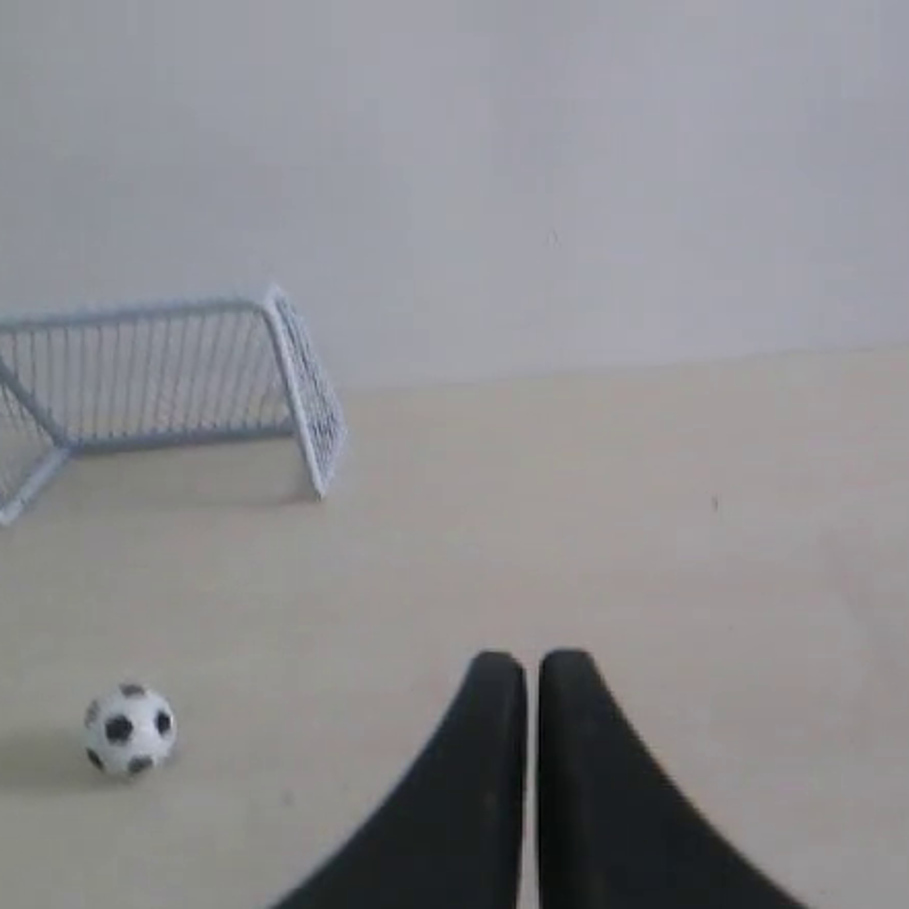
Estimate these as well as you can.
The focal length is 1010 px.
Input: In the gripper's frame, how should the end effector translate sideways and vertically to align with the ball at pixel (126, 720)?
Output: left by 16.6 centimetres, down by 17.6 centimetres
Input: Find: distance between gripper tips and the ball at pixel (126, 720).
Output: approx 34.9 centimetres
